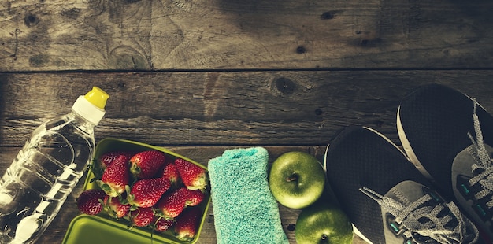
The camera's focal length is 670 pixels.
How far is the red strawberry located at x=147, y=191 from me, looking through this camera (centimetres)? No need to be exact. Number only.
84
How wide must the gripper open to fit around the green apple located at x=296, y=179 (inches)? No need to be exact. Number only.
3
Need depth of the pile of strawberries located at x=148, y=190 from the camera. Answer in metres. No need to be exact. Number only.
0.84
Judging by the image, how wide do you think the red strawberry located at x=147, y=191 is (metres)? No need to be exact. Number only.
0.03
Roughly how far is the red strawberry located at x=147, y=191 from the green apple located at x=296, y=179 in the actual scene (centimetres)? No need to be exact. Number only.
19
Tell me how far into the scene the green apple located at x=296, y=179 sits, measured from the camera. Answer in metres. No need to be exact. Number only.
0.84
